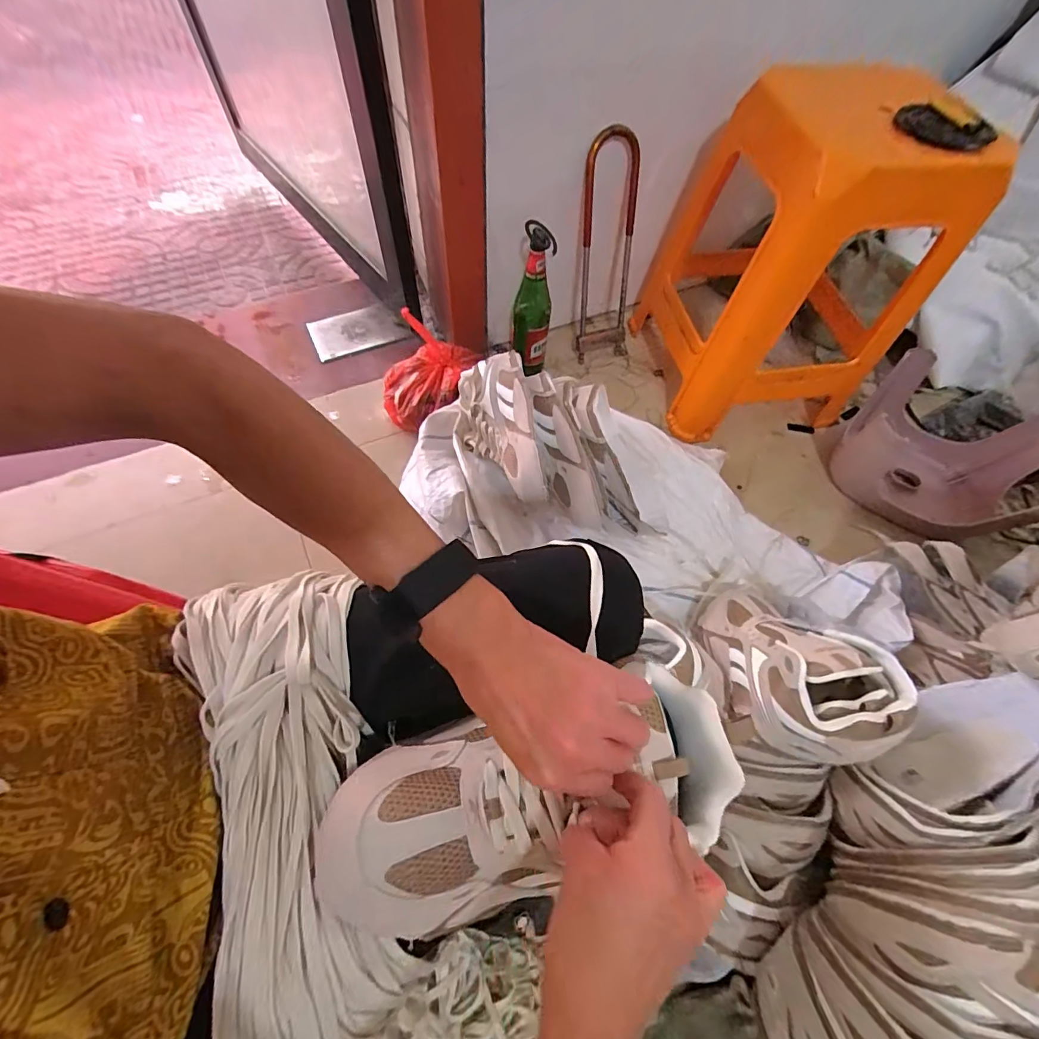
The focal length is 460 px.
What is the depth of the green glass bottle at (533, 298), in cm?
83.4
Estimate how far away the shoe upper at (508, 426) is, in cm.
66.2
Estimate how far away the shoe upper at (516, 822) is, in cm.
29.6
